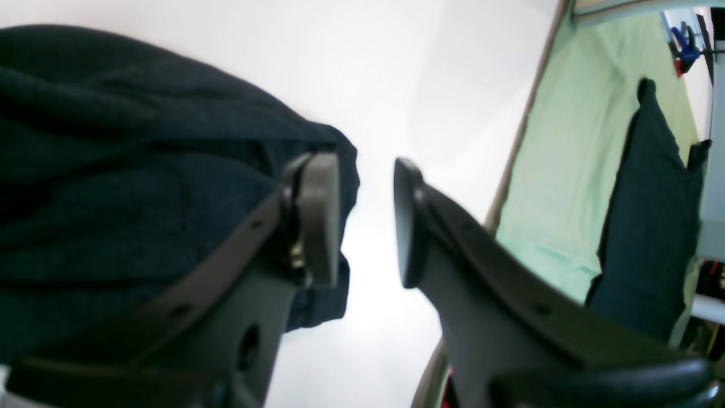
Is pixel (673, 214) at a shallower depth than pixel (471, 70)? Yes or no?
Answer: No.
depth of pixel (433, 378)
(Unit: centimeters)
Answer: 28.4
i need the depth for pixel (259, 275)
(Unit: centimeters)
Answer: 7.3
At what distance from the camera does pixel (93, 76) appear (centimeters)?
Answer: 12.9
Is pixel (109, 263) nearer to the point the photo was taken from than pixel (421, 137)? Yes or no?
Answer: Yes.
